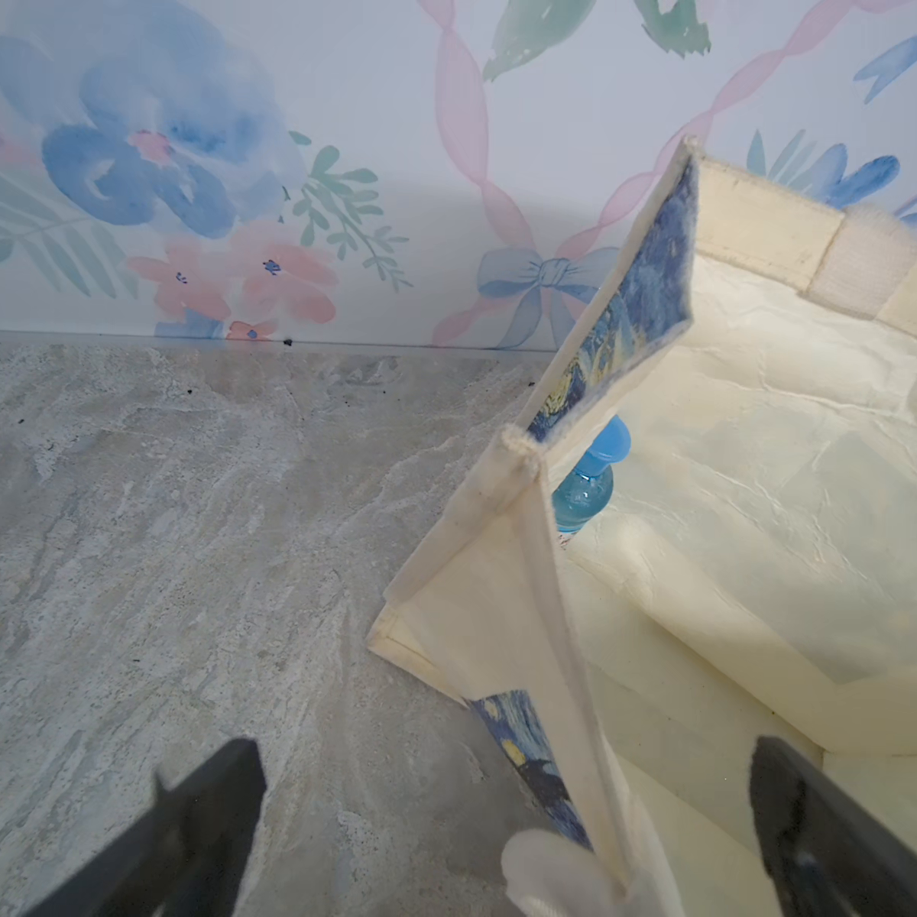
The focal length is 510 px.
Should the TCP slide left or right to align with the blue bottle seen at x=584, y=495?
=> right
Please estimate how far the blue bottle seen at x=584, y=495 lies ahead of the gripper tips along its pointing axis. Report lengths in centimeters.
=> 18.6 cm
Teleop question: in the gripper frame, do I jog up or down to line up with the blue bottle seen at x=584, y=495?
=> down
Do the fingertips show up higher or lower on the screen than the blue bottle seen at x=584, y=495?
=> lower
